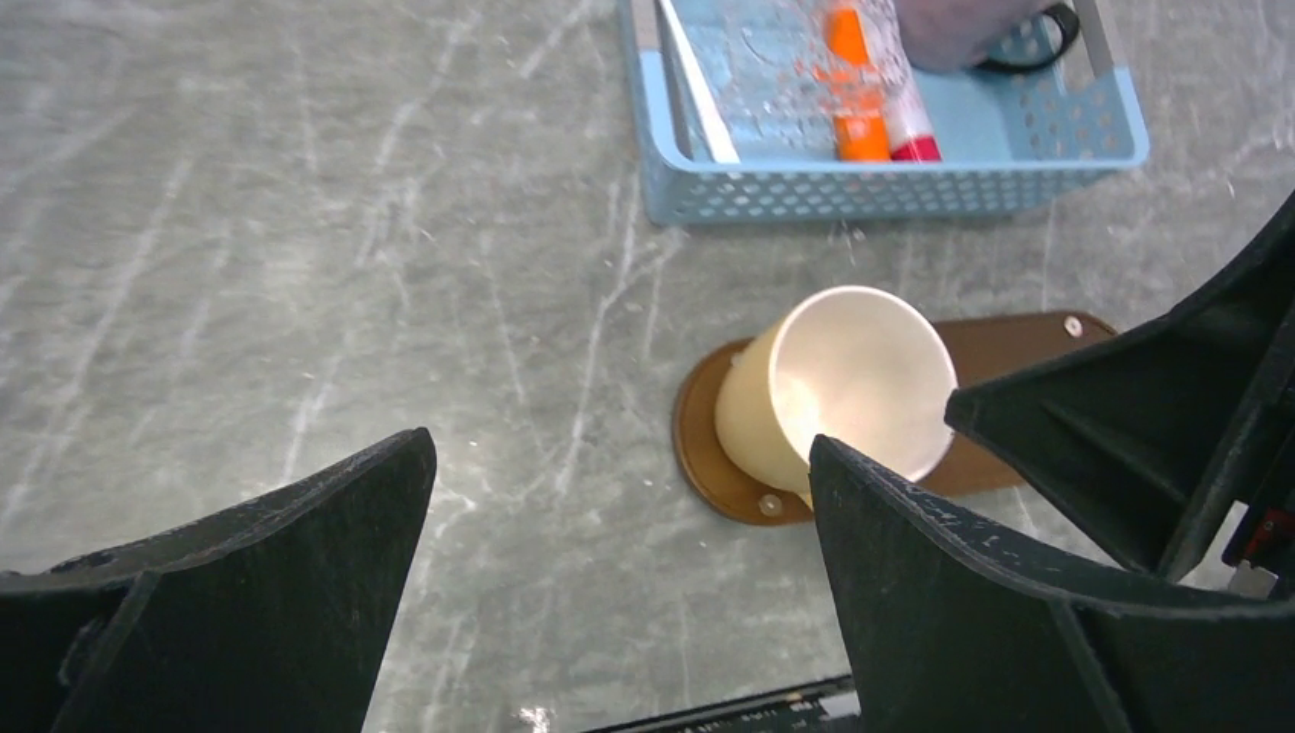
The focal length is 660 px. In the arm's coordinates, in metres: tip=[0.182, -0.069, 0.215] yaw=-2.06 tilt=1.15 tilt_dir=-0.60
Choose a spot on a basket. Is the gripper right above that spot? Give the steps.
Basket: pixel (1036, 138)
Where the gripper would land: (539, 499)
Offset right in the image ≈ 0.317 m
Offset up in the image ≈ 0.243 m
Image right, in the arm's axes = (cos(yaw), sin(yaw)) = (cos(-2.06), sin(-2.06)) = (-0.470, -0.883)
Image up, in the arm's axes = (-sin(yaw), cos(yaw)) = (0.883, -0.470)
Move = offset right × image right + offset up × image up = 0.317 × (-0.470, -0.883) + 0.243 × (0.883, -0.470) = (0.066, -0.394) m
Target = tip + move = (0.182, -0.069) + (0.066, -0.394) = (0.248, -0.463) m
Distance to move = √(0.066² + (-0.394)²) = 0.399 m
Lined up (within 0.02 m)? 0.399 ≥ 0.02, so no
